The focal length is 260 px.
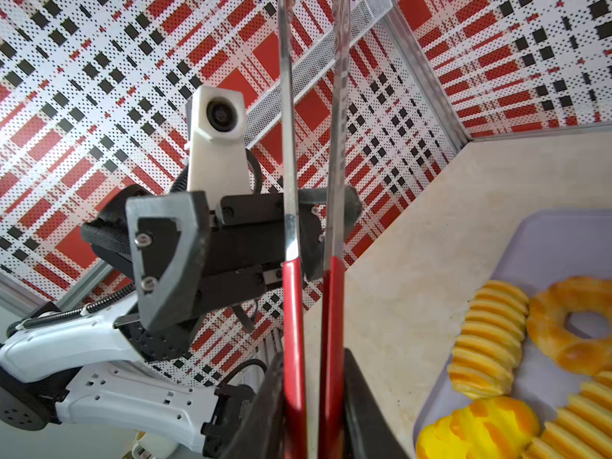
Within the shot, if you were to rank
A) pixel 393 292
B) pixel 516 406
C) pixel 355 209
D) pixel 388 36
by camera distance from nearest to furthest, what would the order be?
pixel 355 209 < pixel 516 406 < pixel 393 292 < pixel 388 36

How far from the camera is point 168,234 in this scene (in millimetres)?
141

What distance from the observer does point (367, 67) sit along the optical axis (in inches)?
25.36

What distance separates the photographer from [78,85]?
52.4 centimetres

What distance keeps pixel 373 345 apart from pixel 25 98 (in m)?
0.795

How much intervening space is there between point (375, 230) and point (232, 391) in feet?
1.723

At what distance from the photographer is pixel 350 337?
51.1 centimetres

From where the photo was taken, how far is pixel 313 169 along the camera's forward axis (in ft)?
2.193

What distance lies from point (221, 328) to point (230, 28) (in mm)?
679

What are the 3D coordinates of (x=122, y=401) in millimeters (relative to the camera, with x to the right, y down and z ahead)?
(-248, 218, 359)

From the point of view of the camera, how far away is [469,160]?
0.624 meters

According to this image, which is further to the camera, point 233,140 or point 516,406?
point 516,406

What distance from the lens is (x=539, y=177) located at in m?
0.447

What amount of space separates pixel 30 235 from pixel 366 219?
2.562 ft

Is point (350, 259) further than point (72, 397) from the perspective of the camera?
Yes

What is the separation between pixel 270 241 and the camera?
194 millimetres

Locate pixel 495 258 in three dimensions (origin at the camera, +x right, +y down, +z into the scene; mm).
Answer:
(303, 43, 402)
